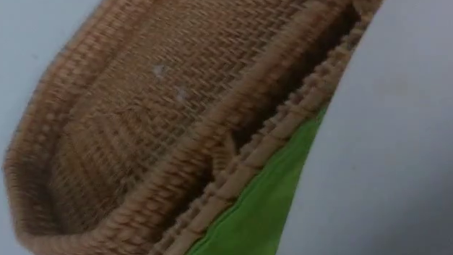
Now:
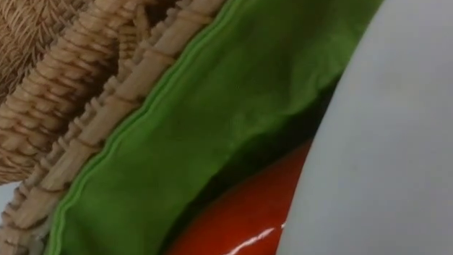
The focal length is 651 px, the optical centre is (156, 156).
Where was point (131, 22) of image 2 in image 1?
[221, 143]
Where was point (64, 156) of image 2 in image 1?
[176, 241]
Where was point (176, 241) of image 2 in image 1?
out of view
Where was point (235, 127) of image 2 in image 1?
hidden
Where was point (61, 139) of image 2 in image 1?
[170, 229]
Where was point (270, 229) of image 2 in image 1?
out of view
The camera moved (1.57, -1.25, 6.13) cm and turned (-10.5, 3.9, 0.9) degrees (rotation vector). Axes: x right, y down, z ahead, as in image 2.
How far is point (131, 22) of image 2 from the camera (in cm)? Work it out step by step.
Match in image 1: (221, 143)
Lens distortion: small
Corrected for the turn = (221, 143) rotated by (10.5, -3.9, -0.9) degrees = (176, 21)
Shift in x = 176 - 131 = 45 px
Pixels from centre = 176 - 156 = 20 px
Depth = (focal length · move right - pixels from centre · move ahead) / shift = (651 · 1.57 - 20 · 6.13) / 45 = (1022.07 - 122.6) / 45 = 899.47 / 45 = 20.0 cm
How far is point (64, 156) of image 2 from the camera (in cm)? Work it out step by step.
Match in image 1: (176, 241)
Lens distortion: small
Corrected for the turn = (176, 241) rotated by (10.5, -3.9, -0.9) degrees = (132, 121)
Shift in x = 132 - 64 = 68 px
Pixels from centre = 132 - 156 = -24 px
Depth = (focal length · move right - pixels from centre · move ahead) / shift = (651 · 1.57 - (-24) · 6.13) / 68 = (1022.07 - (-147.12)) / 68 = 1169.19 / 68 = 17.2 cm
